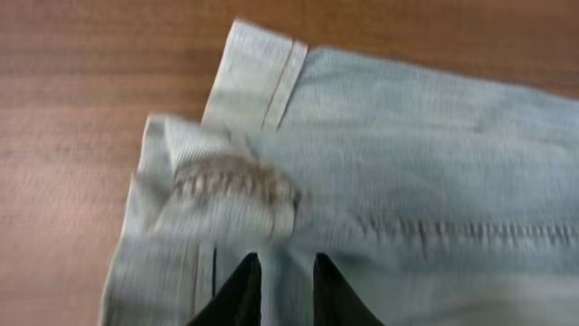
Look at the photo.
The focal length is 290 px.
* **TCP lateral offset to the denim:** Right: 2.8 in.
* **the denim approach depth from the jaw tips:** 2.7 in.
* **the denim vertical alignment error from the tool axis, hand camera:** Up: 0.3 in.
